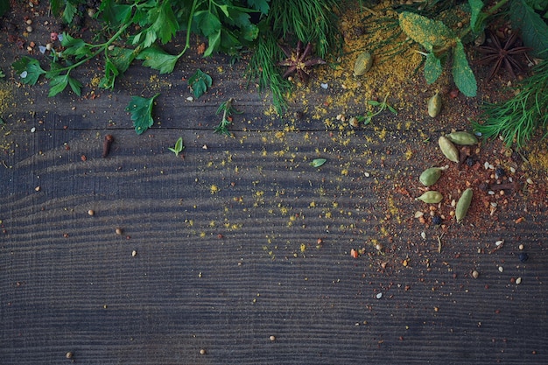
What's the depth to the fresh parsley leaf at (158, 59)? About 431 millimetres
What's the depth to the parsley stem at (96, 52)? About 430 millimetres
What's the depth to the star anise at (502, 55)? About 423 millimetres
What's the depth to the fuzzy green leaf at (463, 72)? About 409 millimetres
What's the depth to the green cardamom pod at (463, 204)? About 430 millimetres
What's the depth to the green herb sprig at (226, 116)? About 437 millimetres
